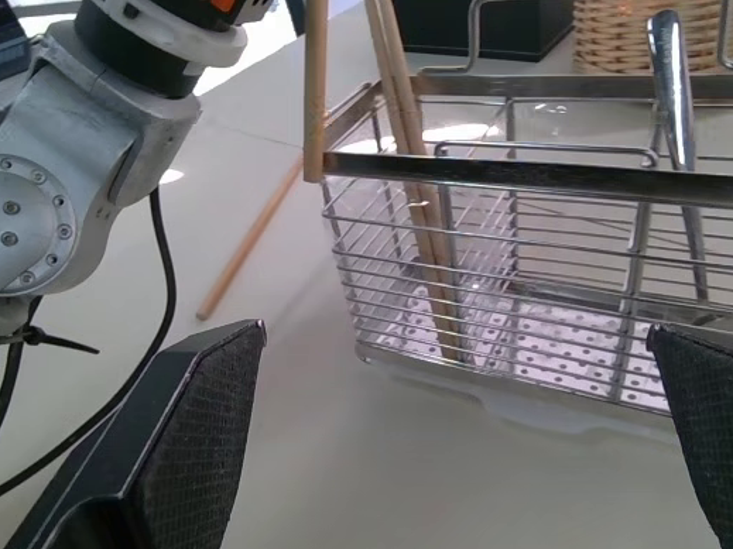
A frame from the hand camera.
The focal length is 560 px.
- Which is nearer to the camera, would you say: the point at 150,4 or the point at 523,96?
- The point at 150,4
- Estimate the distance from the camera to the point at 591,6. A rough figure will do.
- 19 inches
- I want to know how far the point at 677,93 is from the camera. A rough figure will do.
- 8 inches
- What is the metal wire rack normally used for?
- holding and draining utensils
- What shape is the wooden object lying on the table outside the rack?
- It is a long, thin, straight stick.
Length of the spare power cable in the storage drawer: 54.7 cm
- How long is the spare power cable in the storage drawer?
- The spare power cable in the storage drawer is 54.7 cm long.
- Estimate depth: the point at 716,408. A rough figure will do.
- 3 inches
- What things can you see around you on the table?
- wire rack, wooden sticks, metal utensil, wicker basket, black box
